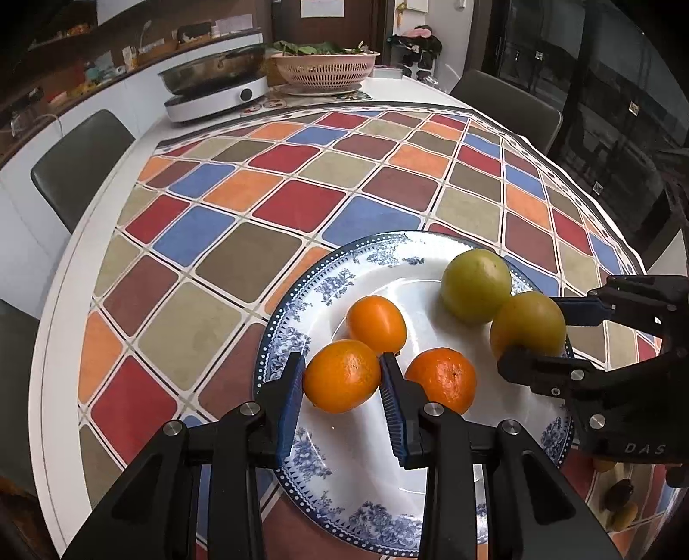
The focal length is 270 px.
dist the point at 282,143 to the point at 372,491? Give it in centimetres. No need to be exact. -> 38 cm
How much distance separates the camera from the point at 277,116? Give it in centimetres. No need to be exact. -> 39 cm
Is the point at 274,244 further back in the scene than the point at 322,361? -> yes
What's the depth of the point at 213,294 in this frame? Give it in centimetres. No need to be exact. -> 18 cm
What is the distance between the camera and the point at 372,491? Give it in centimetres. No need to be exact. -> 11 cm
